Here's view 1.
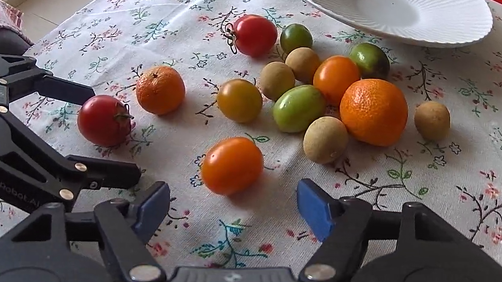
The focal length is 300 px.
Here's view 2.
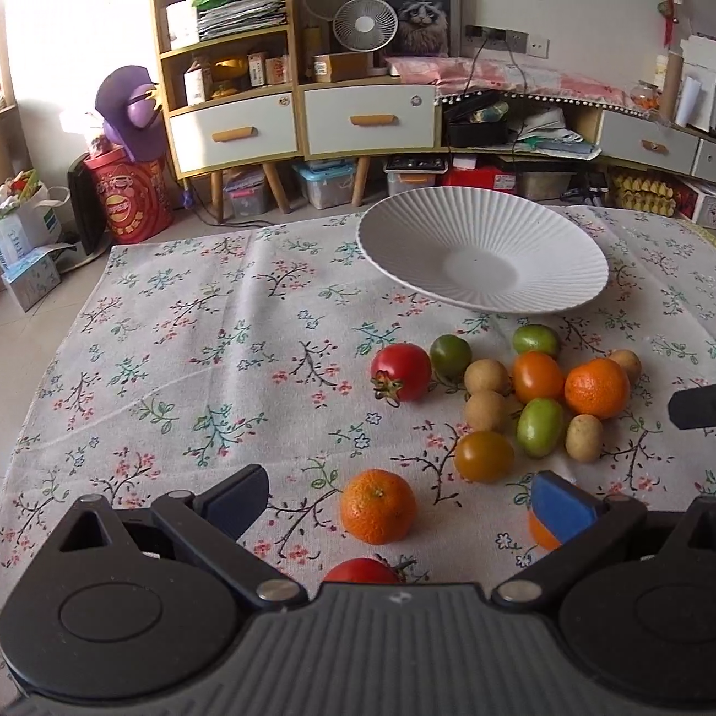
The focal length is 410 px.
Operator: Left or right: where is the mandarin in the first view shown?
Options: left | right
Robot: left
